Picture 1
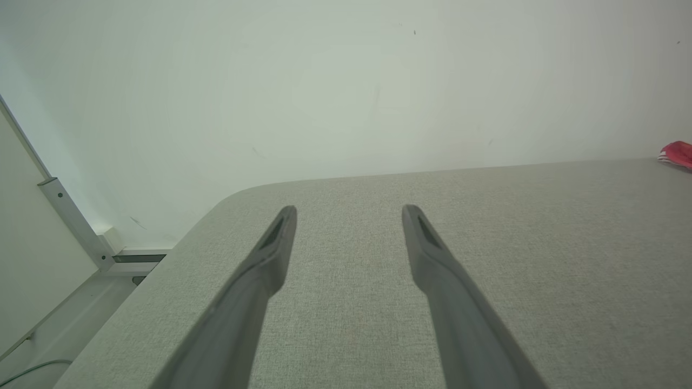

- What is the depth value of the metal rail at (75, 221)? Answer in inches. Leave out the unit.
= 31.6
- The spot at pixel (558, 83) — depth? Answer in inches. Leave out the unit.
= 22.4
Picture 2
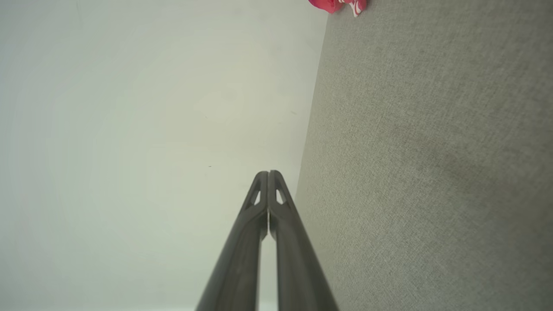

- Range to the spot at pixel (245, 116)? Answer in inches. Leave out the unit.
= 23.3
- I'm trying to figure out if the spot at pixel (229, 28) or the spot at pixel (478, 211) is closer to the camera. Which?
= spot at pixel (478, 211)
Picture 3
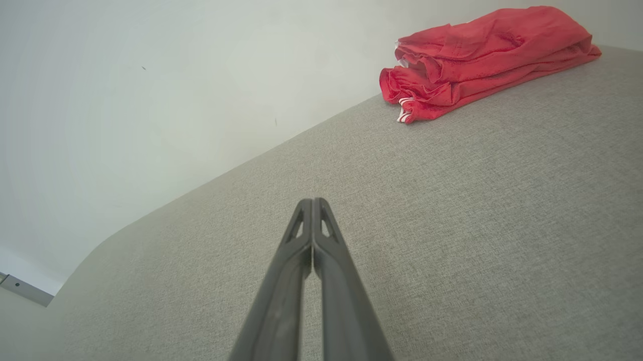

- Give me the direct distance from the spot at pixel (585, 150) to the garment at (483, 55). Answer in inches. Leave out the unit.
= 5.8
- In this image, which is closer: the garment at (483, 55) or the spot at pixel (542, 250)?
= spot at pixel (542, 250)
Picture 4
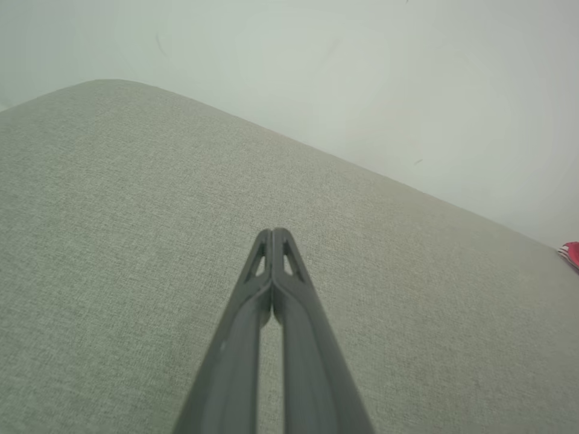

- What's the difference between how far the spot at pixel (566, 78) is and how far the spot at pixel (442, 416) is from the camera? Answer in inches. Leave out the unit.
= 13.8
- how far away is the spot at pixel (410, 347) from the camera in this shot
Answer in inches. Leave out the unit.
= 9.4
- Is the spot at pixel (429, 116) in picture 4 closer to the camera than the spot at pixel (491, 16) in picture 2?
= no
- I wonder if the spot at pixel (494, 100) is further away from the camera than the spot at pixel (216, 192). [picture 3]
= no
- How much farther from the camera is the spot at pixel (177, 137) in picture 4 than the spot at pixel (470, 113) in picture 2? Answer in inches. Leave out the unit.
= 8.8
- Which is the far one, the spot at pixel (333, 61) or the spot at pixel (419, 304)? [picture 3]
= spot at pixel (333, 61)
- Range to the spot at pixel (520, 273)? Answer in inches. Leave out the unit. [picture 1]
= 10.5
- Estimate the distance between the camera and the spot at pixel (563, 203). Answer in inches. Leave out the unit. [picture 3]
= 6.4
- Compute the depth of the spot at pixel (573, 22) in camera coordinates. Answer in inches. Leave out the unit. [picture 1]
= 20.2
